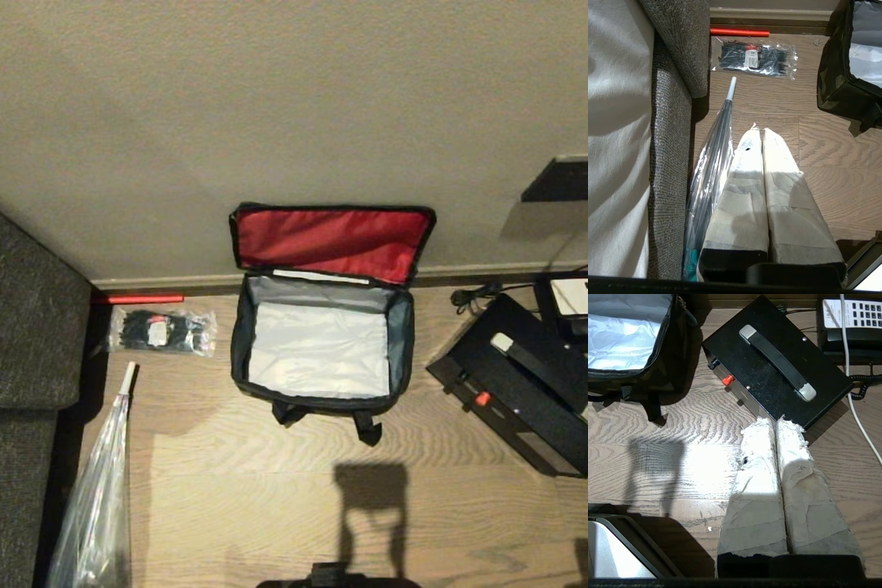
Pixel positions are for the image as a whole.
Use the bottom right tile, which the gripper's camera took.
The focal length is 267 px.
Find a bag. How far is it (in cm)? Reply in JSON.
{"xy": [667, 373], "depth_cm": 57.2}
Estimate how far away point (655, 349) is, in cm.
51.9
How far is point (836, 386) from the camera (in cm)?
51.9
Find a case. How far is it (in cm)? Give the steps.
Location: (749, 376)
Opposite edges: (729, 320), (821, 416)
Size in pixels = √((821 - 729)² + (416 - 320)²) = 133 px
Real size ≈ 27.6 cm
Distance = focal length × real size / size in pixels = 267 × 27.6 / 133 = 55.4 cm
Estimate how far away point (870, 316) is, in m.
0.658
